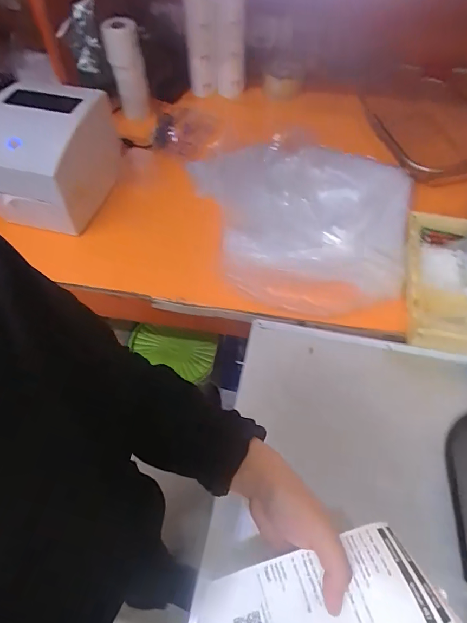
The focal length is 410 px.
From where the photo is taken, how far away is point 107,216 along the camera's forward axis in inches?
32.37

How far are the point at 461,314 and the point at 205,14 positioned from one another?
73.1cm

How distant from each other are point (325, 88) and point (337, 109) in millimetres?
50

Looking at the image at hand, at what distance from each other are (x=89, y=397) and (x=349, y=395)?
0.360 metres

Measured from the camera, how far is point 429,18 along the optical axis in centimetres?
78.6

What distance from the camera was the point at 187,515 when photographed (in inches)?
43.46

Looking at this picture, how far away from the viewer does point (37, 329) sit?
346 mm

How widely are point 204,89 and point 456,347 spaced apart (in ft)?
2.432

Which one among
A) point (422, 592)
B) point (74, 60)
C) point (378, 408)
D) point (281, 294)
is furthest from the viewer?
point (74, 60)

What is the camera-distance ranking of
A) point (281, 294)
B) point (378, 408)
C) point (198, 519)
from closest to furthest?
point (378, 408) → point (281, 294) → point (198, 519)

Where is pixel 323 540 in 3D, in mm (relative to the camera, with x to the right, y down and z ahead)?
(62, 159, 285)

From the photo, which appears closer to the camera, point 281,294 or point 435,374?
point 435,374

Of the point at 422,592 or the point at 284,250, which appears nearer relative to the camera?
the point at 422,592

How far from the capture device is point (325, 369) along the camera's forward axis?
587mm

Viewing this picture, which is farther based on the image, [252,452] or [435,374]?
[435,374]

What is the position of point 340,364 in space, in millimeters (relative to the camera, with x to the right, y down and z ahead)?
(152, 76, 584)

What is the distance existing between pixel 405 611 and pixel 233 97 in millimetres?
983

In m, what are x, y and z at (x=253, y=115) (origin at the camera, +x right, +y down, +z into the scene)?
(0.047, -0.449, 0.945)

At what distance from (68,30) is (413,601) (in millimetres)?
924

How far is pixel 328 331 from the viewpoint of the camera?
60.5 cm

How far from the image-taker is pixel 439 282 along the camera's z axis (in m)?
0.604

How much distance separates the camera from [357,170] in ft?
2.510

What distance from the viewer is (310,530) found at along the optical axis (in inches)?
11.39
